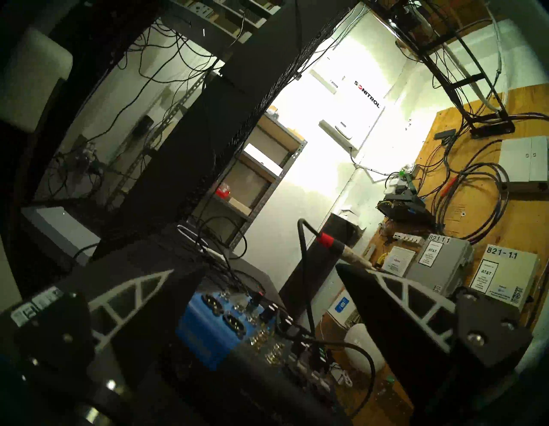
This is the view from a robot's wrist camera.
Q1. Please tell me the depth of the mixer at (213, 320) as seen from the camera. Answer in centimeters. No need to be exact.
A1. 14

Q2. Please tell me the depth of the spot at pixel (343, 196) as seen from the camera. Answer in centimeters. No need to be exact.
A2. 204

Q3. Please tell me the depth of the spot at pixel (245, 108) as seen from the camera. Answer in centimeters. No need to be exact.
A3. 55

Q4. Please tell me the depth of the spot at pixel (180, 35) as seen from the camera. Answer in centimeters. No need to be exact.
A4. 81

Q5. Please tell me the depth of the spot at pixel (272, 247) as seen from the camera. Answer in centimeters. No need to be exact.
A5. 194

